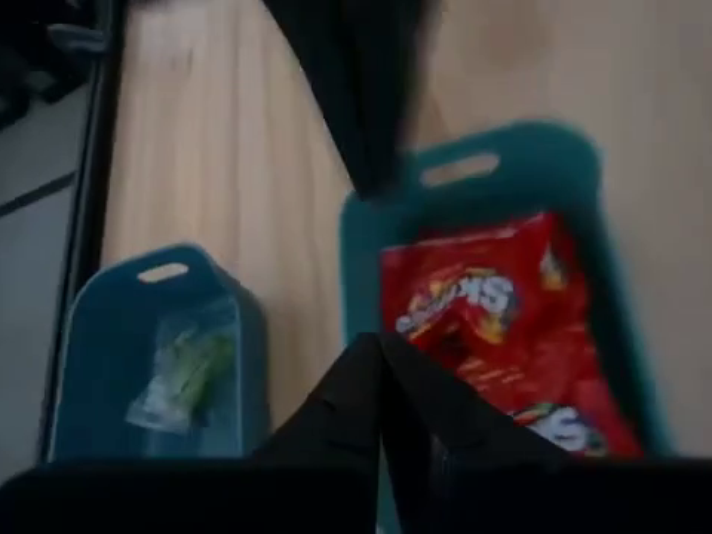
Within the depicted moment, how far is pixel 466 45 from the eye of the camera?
10.76 inches

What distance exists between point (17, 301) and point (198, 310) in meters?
1.853

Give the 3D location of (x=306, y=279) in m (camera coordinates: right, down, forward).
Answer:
(-0.028, 0.007, 0.267)

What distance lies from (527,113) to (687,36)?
2.88 inches

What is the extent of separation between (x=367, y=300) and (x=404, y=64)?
107mm

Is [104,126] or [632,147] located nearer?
[632,147]

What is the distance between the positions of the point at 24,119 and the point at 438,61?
244.8cm

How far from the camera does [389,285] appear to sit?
20.5cm

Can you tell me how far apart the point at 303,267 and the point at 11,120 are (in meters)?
2.541

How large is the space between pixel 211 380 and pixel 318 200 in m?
0.118

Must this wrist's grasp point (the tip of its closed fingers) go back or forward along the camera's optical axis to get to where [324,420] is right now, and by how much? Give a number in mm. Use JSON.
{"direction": "back", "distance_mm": 44}

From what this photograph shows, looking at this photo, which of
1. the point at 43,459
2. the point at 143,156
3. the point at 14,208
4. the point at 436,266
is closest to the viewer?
the point at 436,266

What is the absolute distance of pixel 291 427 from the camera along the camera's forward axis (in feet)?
0.210

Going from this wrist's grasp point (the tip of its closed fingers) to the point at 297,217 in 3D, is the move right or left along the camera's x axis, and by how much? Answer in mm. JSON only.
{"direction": "left", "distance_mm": 38}

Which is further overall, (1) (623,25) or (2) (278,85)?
(2) (278,85)

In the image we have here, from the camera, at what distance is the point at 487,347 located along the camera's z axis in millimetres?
182

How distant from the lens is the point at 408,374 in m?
0.082

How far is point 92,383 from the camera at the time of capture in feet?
0.846

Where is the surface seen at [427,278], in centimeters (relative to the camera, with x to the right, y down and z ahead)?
(2.9, 0.5, 19.8)

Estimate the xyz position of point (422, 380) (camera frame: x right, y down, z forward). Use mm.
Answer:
(11, 19, 80)

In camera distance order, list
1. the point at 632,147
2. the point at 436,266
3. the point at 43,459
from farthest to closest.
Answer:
the point at 43,459
the point at 632,147
the point at 436,266

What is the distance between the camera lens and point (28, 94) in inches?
84.28

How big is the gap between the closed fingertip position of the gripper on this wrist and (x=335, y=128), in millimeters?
56

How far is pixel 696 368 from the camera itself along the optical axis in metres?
0.187

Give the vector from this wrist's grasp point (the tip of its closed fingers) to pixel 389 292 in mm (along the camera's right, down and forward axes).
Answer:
(10, -9, 95)

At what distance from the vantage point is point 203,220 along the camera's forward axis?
12.30 inches

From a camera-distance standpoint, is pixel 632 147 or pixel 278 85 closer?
pixel 632 147
